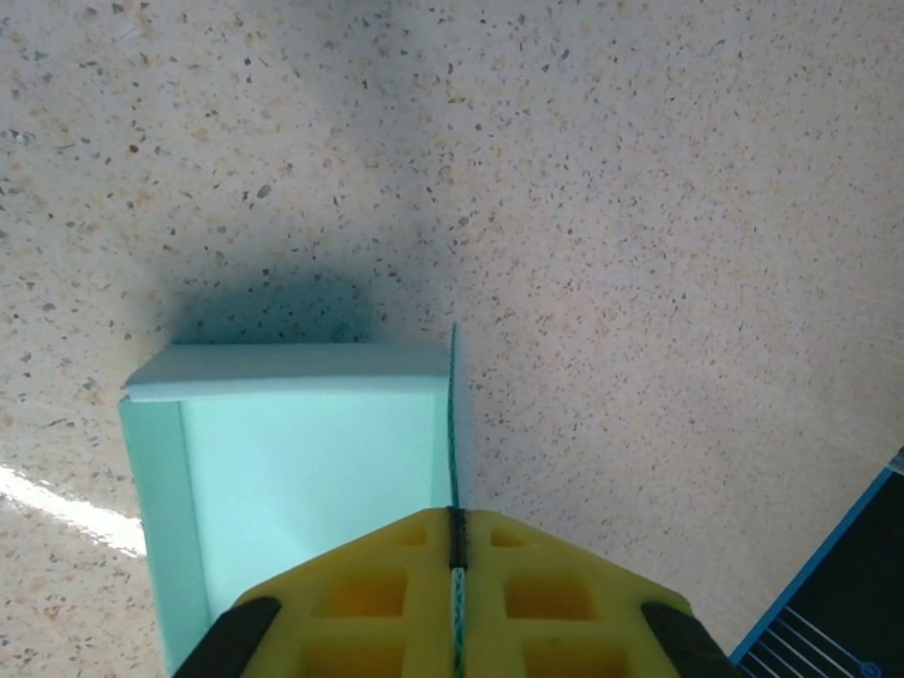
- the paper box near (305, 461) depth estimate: 224 mm.
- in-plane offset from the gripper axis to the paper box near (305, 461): Left: 63 mm; down: 74 mm.
